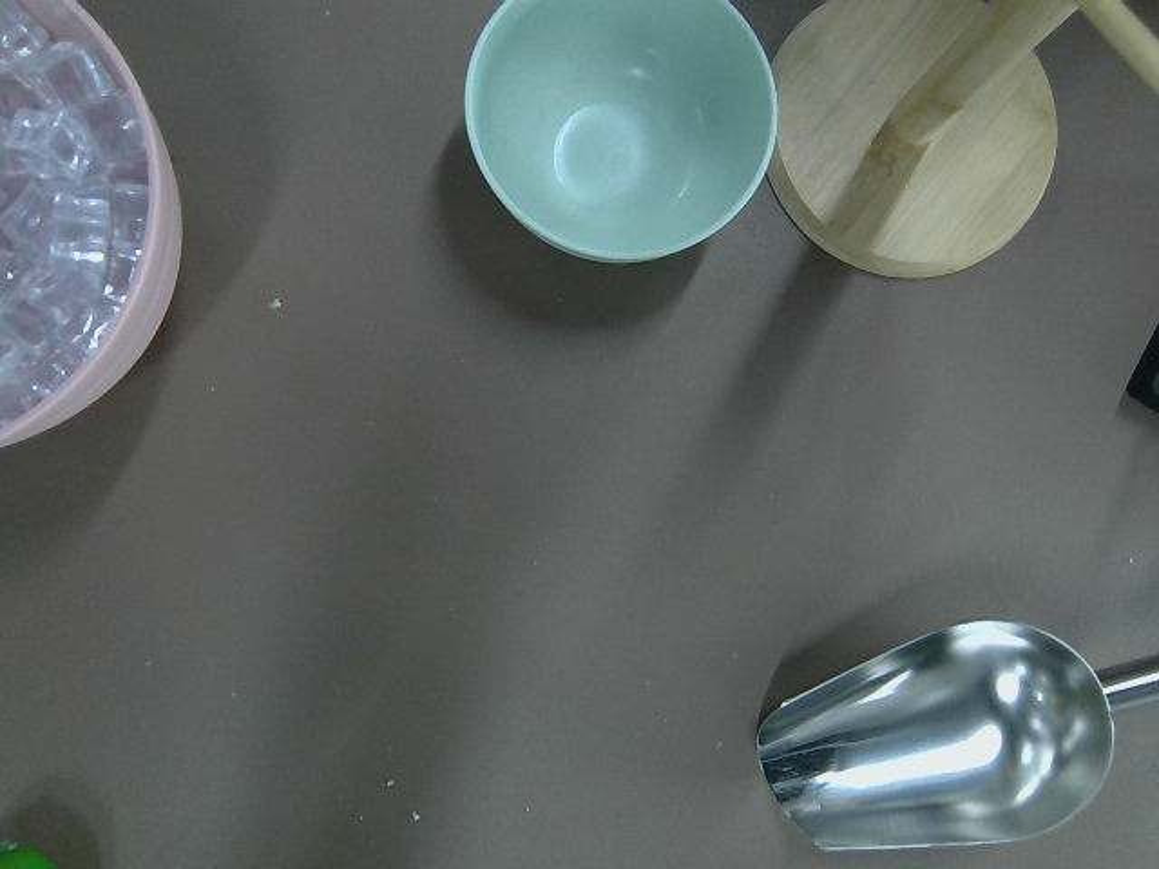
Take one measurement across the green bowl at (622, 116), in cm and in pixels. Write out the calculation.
Actual size ~ 13.1 cm
Edges: (468, 131), (774, 131)
Size in pixels = 774 - 468 = 306 px
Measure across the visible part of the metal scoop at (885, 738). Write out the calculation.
Actual size ~ 15.3 cm
Edges: (757, 747), (1110, 724)
Size in pixels = sqrt((1110 - 757)**2 + (747 - 724)**2) = 354 px
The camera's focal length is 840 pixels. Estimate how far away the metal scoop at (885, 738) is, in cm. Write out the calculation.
Depth = focal length * actual size / size in pixels = 840 * 15.3 / 354 = 36.3 cm
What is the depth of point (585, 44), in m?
0.388
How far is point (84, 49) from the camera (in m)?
0.325
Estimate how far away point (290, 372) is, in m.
0.394
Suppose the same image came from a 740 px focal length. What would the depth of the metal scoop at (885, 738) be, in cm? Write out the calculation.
Depth = focal length * actual size / size in pixels = 740 * 15.3 / 354 = 32.0 cm
